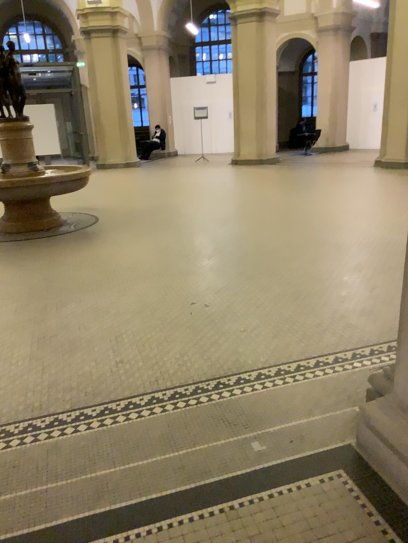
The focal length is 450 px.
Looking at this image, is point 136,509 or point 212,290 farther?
point 212,290

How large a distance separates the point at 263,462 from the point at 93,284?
2.66 m

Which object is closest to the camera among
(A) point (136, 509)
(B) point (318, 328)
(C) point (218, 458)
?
(A) point (136, 509)

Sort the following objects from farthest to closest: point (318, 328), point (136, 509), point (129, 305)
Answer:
point (129, 305) → point (318, 328) → point (136, 509)

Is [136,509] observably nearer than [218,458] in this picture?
Yes

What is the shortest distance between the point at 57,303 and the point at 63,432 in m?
1.76

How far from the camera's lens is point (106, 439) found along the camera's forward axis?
211cm

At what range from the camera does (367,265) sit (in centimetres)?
426

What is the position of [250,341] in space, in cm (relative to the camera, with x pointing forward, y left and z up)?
(297, -31, -50)

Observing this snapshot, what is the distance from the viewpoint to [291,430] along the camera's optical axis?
210 cm

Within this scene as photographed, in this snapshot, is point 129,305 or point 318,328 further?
point 129,305

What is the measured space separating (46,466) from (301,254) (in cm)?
335

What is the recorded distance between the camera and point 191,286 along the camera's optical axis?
398 cm

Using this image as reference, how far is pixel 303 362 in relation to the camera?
2.67 m

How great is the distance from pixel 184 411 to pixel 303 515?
2.64 feet

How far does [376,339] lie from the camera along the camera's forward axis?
2893 mm

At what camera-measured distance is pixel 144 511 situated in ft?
5.58

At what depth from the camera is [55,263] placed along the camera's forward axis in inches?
191

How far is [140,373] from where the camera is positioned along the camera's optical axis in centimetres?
265

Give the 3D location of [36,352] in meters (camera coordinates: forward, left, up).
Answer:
(2.96, 1.10, -0.57)

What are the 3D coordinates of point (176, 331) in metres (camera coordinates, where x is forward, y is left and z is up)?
(3.17, 0.19, -0.46)

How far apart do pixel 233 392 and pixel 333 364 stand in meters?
0.63

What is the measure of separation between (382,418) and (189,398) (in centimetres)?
99
